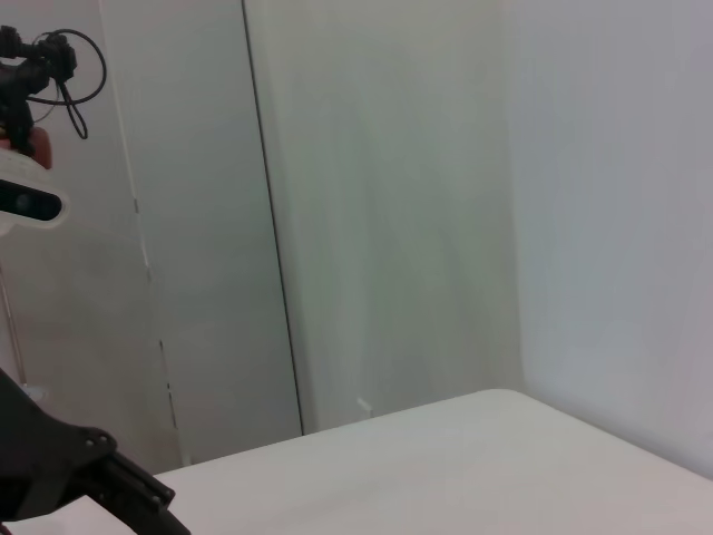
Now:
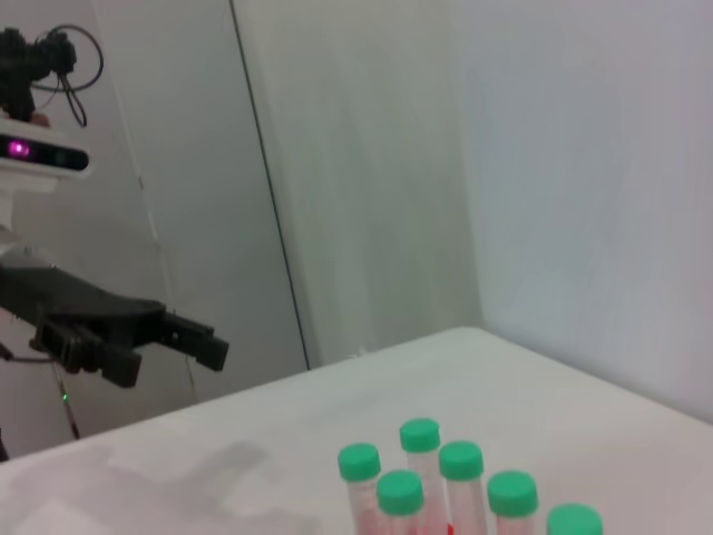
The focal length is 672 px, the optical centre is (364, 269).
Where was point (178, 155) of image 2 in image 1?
[179, 177]
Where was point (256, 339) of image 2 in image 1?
[247, 378]
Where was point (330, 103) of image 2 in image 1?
[347, 129]
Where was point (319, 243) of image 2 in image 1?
[322, 279]
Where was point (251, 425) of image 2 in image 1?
[242, 498]
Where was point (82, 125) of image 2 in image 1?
[83, 137]
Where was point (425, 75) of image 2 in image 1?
[459, 100]
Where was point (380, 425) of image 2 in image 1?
[407, 512]
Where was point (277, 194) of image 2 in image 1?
[281, 225]
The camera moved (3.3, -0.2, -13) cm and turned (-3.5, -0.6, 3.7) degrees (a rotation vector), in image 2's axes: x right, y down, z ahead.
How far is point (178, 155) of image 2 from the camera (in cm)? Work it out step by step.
In image 1: (179, 177)
Lens distortion: small
Without the rotation = (179, 177) rotated by (3.5, 0.6, -3.7) degrees = (178, 147)
Disparity in y = 147 - 155 = -8 px, too small to triangulate
Estimated depth: about 198.7 cm
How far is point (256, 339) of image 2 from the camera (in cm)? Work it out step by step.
In image 1: (247, 378)
Lens distortion: small
Without the rotation = (247, 378) rotated by (3.5, 0.6, -3.7) degrees = (261, 343)
Disparity in x = 261 - 256 = 5 px, too small to triangulate
Estimated depth: about 217.3 cm
